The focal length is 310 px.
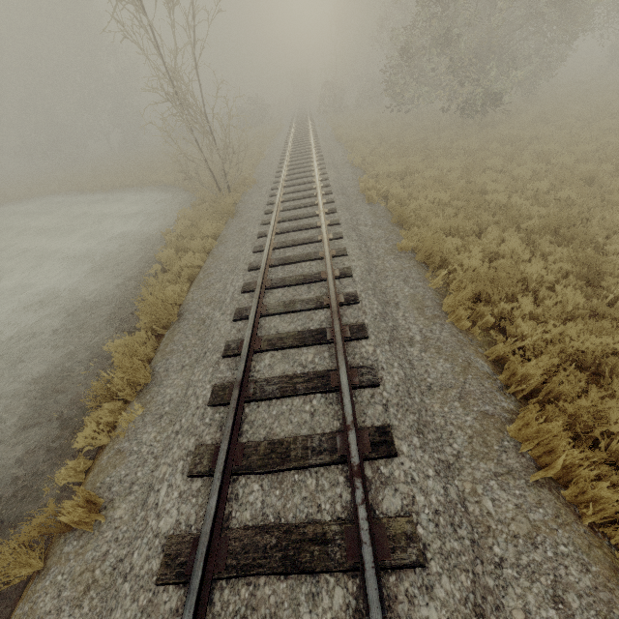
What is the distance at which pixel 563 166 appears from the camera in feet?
34.8

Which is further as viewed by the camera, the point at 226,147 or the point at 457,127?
the point at 457,127

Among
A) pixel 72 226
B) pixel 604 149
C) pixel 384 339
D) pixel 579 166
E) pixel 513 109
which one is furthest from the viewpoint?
pixel 513 109

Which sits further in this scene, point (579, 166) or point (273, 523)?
point (579, 166)

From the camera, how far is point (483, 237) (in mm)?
8078

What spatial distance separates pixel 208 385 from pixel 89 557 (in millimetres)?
2279

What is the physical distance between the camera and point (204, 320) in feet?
21.6

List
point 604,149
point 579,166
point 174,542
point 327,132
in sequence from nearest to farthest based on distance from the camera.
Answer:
point 174,542
point 579,166
point 604,149
point 327,132

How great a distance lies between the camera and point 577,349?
15.8 feet

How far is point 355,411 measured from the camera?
13.1 ft

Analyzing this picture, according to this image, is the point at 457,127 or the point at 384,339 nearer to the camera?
the point at 384,339

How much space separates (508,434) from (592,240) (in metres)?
6.17

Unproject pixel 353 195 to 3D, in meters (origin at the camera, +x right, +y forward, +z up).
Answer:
(1.62, 11.38, 4.18)

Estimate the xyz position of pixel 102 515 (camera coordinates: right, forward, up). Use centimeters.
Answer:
(-246, 367, -244)

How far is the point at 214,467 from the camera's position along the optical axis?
371cm

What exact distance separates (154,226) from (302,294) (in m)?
11.2

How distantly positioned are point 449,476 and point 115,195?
1011 inches

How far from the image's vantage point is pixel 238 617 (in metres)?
2.67

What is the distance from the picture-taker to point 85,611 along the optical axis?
3.00m

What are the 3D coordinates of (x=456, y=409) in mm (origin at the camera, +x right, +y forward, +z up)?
(1903, 4020, -1300)

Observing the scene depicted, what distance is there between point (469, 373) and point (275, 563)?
3.36m

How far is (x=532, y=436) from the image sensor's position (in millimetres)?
3551
